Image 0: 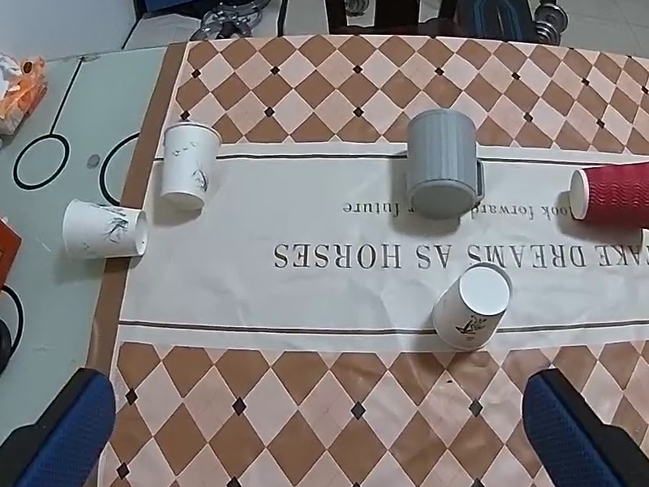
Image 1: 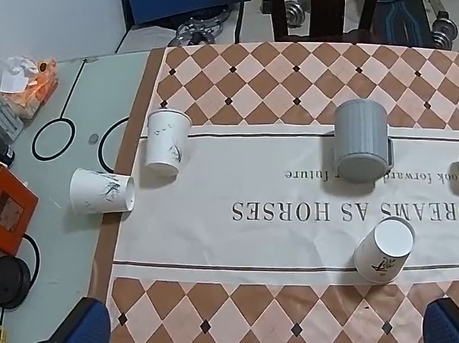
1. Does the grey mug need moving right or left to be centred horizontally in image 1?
left
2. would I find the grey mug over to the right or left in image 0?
right
